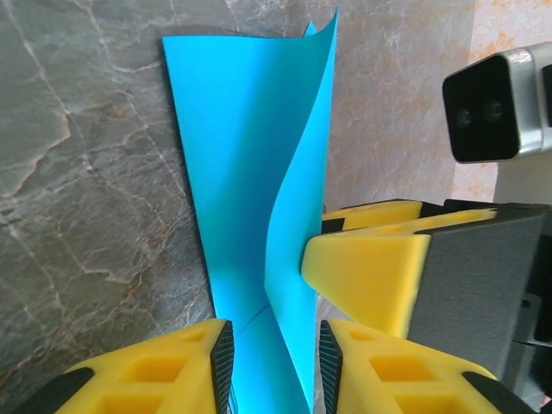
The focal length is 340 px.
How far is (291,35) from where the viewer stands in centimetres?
12.6

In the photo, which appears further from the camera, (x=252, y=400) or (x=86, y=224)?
(x=252, y=400)

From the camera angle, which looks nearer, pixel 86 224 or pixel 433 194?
pixel 86 224

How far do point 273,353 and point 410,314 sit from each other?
0.183 feet

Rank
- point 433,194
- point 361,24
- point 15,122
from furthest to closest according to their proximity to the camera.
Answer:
point 433,194 > point 361,24 > point 15,122

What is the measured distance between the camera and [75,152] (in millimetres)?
70

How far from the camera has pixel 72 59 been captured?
0.067 m

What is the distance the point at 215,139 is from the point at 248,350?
7.5 cm

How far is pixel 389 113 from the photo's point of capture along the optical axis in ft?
0.752

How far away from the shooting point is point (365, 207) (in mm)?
164

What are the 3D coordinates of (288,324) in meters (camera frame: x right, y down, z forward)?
(0.006, 0.041, 0.118)

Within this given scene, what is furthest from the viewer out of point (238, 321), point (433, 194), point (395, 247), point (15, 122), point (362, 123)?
point (433, 194)

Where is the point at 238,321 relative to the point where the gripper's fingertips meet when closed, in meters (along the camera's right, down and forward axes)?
(-0.013, 0.005, 0.024)

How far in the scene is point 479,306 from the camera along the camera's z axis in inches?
3.83

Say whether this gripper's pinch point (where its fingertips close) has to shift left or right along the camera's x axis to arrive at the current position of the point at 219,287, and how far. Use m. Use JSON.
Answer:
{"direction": "left", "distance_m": 0.018}

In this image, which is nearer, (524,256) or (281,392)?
(524,256)

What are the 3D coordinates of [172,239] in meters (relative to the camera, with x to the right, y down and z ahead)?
(-0.028, 0.009, 0.095)

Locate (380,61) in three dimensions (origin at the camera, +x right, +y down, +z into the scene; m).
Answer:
(0.066, -0.088, 0.203)

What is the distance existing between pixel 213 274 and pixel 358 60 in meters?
0.137

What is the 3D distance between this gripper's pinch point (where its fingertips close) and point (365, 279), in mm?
31

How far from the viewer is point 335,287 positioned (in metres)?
0.107

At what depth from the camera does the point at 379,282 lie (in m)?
0.098

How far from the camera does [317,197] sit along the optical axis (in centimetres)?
11.7

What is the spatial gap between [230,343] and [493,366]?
7.8cm

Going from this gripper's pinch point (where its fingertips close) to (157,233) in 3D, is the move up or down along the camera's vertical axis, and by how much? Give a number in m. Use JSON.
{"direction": "up", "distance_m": 0.028}

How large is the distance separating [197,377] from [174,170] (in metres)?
0.053

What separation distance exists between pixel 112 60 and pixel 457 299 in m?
0.108
